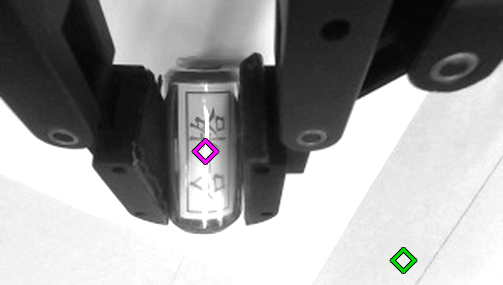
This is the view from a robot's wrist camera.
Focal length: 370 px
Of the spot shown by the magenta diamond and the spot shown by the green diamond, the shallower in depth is the spot shown by the magenta diamond.
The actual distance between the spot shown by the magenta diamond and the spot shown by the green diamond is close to 10 centimeters.
